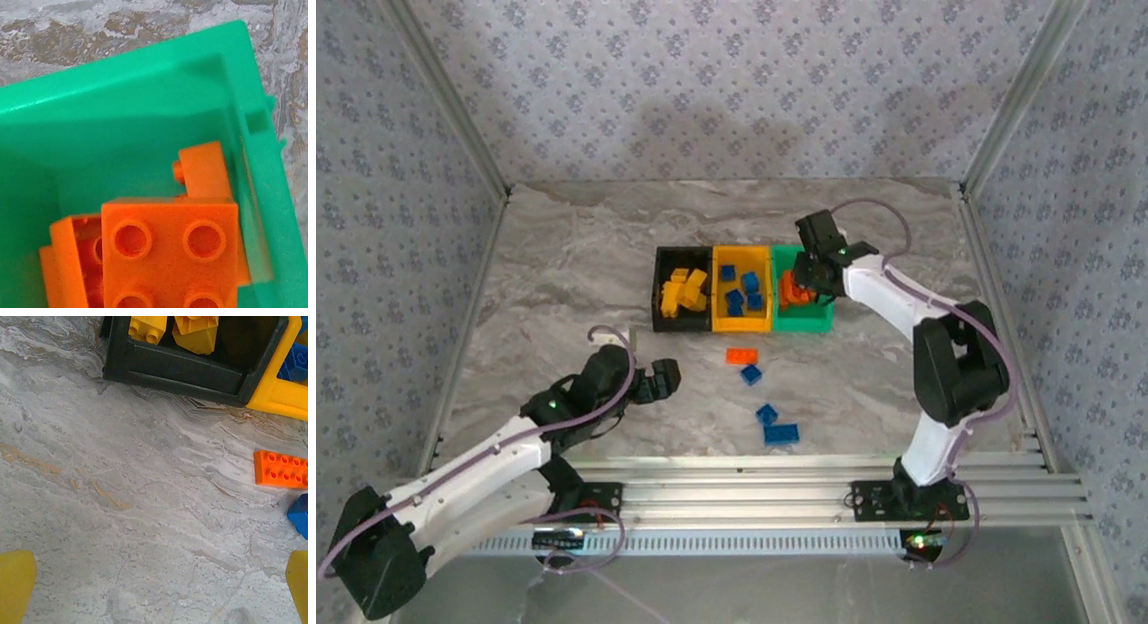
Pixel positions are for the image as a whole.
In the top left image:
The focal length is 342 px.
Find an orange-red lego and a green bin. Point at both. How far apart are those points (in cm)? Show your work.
Orange-red lego: pixel (167, 291), depth ≈ 7.4 cm
Green bin: pixel (16, 151), depth ≈ 15.2 cm
Gap across the image ≈ 8.0 cm
Depth gap = 15.2 − 7.4 = 7.8 cm
Distance = √(gap across the image² + depth gap²) = √(8.0² + 7.8²) = 11.2 cm
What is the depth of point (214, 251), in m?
0.07
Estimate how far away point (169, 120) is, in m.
0.15
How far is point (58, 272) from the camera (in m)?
0.16
